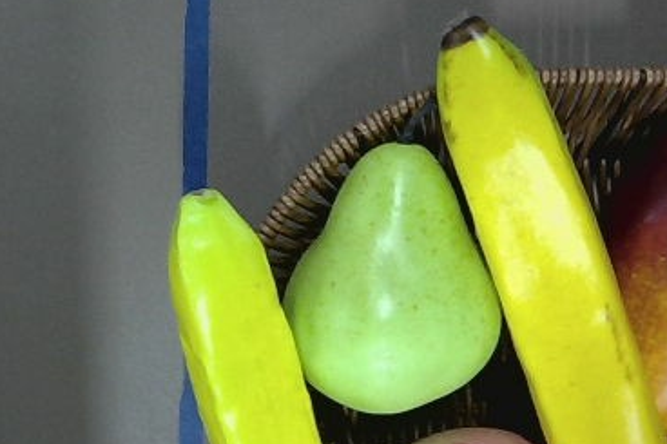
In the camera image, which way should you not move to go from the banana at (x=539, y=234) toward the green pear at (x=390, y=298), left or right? right
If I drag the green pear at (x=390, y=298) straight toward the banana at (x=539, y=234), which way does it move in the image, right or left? right
